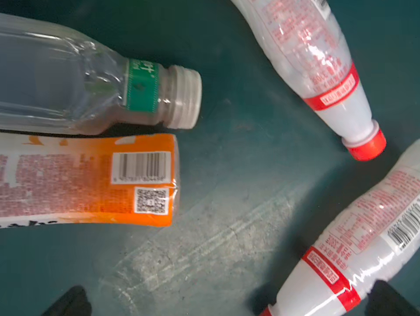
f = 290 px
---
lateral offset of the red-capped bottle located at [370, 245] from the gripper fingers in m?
My estimate is 0.110 m right.
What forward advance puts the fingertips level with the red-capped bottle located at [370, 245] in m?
The red-capped bottle located at [370, 245] is 0.096 m ahead.
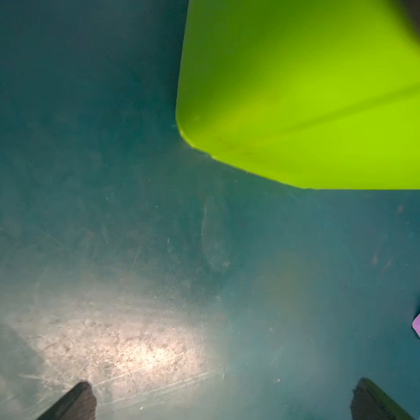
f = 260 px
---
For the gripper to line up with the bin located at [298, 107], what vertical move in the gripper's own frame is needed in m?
Move 0.085 m up.
